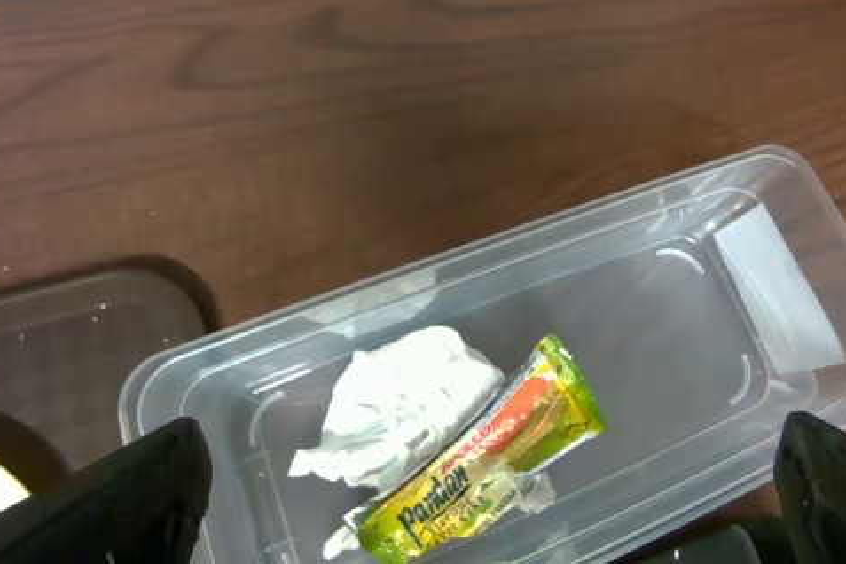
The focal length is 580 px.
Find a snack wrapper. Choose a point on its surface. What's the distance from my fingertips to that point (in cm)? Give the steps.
Where the fingertips would meet: at (479, 468), depth: about 9.5 cm
Snack wrapper: at (543, 417), depth: about 28.1 cm
Forward = object depth - fingertip depth = 28.1 - 9.5 = 18.6 cm
Right of the fingertips: about 3.1 cm
Down from the fingertips: about 4.4 cm
Distance = sqrt(forward^2 + right^2 + down^2) = sqrt(18.6^2 + 3.1^2 + 4.4^2) = 19.4 cm
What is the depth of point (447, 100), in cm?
37.9
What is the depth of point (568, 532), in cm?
30.3
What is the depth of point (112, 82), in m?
0.360
